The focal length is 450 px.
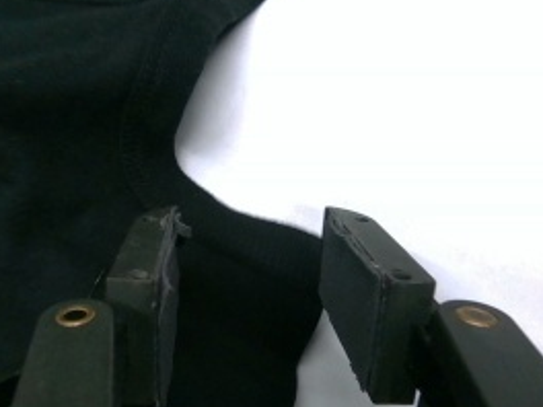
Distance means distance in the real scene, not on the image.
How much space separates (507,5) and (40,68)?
17.8 cm

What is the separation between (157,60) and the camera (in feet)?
0.54

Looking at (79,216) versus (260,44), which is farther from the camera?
(260,44)

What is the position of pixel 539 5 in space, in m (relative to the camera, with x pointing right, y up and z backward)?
(0.099, 0.074, -0.183)

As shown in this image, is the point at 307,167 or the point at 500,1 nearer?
the point at 307,167

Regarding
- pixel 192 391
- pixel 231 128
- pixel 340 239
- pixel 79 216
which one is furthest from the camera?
pixel 231 128

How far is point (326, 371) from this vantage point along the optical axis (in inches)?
4.68

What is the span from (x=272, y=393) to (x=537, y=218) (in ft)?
0.33

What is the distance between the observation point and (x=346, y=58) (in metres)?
0.18

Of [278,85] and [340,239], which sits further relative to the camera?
[278,85]

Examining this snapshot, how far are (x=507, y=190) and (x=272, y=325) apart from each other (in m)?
0.09

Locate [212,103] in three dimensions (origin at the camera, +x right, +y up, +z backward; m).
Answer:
(-0.023, 0.039, -0.173)

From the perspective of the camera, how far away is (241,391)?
0.11 meters

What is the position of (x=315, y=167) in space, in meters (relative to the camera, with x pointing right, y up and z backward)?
(0.015, 0.013, -0.161)

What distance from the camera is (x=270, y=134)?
0.17 metres

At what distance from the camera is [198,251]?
0.435 feet

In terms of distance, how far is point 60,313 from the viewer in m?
0.06

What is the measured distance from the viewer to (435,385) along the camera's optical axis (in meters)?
0.07

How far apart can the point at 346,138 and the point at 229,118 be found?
0.04 metres

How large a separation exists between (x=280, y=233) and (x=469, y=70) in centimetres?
9.8

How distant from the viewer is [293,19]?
0.607 ft

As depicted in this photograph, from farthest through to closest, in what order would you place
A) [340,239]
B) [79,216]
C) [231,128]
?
[231,128] > [79,216] > [340,239]

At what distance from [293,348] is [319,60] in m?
0.11
